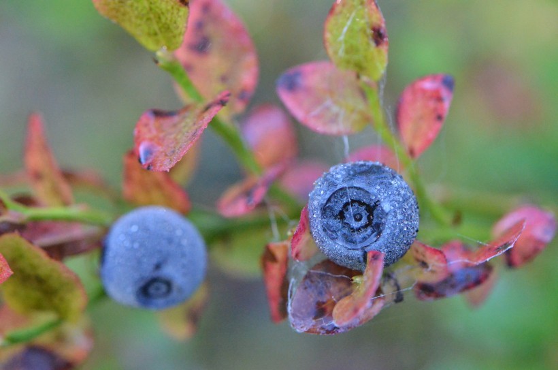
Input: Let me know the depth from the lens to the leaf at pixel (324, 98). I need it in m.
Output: 0.066 m.
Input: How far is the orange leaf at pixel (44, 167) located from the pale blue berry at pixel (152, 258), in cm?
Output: 1.3 cm.
